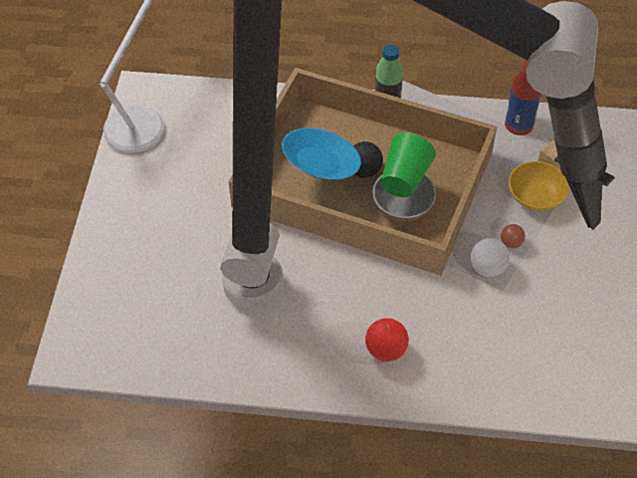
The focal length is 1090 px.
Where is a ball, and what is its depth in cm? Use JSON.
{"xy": [490, 257], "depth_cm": 183.2}
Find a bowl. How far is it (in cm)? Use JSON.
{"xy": [537, 185], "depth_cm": 199.4}
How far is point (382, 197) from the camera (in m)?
1.965
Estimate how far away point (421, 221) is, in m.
1.949
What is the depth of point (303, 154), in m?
1.947
